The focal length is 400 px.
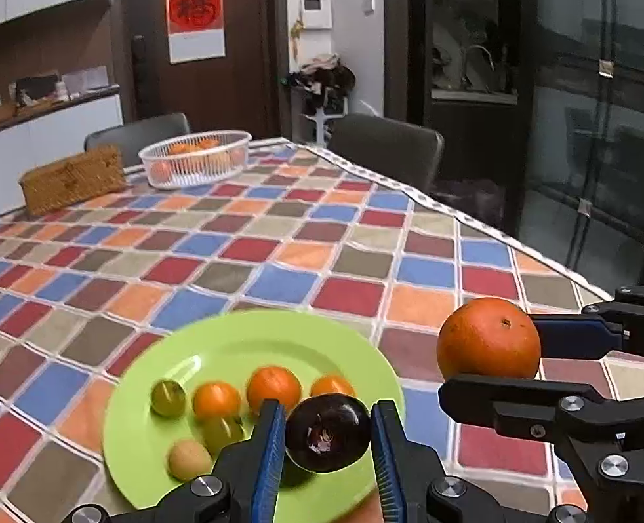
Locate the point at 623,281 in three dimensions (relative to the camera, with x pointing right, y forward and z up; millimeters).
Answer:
(1024, 1091, -35)

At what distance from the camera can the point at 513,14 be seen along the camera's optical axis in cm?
247.1

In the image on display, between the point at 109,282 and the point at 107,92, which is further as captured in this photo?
the point at 107,92

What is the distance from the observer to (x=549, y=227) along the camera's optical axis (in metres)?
1.352

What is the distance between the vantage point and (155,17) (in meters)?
1.848

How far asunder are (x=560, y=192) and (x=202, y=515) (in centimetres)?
152.1

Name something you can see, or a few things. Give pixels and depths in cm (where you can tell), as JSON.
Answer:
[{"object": "dark plum", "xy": [328, 432], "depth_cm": 11.2}, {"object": "bench", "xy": [265, 256], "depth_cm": 50.4}, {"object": "pale yellowish fruit", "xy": [189, 459], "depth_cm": 21.4}, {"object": "woven box", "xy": [72, 185], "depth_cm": 77.5}, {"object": "white wire basket", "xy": [195, 158]}, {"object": "green plate", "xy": [227, 341], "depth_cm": 33.4}]

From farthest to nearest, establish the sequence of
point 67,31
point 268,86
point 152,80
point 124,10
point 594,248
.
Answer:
point 268,86
point 152,80
point 124,10
point 67,31
point 594,248

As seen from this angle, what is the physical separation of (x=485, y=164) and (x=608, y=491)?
8.625ft

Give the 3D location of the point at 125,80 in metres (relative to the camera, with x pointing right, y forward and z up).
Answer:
(-1.036, 1.822, 0.993)

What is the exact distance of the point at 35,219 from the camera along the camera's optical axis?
741 millimetres

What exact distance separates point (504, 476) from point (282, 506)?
146mm

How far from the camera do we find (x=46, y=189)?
2.440 ft

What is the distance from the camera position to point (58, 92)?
154.9cm

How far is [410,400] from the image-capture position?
28.7cm

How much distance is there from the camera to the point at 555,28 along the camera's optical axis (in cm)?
106.1

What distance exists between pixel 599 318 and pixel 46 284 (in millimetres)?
600

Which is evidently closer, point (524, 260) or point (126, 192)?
point (524, 260)
